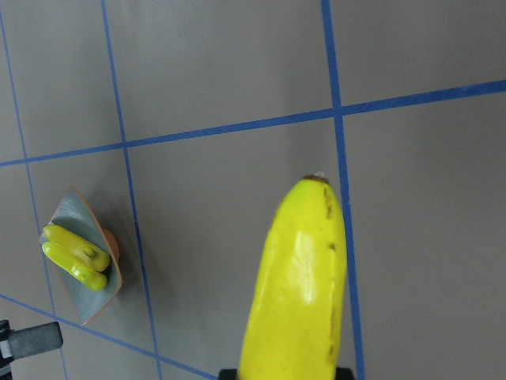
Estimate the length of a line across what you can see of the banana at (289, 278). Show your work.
Real size: about 3.6 cm
Endpoints: (257, 274), (343, 287)
Size in the image = sqrt((343 - 257)^2 + (287 - 274)^2) = 87 px
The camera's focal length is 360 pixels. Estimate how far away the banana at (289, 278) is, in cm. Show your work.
Depth = focal length * real size / size in the image = 360 * 3.6 / 87 = 14.9 cm
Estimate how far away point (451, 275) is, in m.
0.36
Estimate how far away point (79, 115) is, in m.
0.72
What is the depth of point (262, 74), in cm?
45.7
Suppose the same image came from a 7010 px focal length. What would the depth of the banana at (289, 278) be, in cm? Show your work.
Depth = focal length * real size / size in the image = 7010 * 3.6 / 87 = 290.1 cm
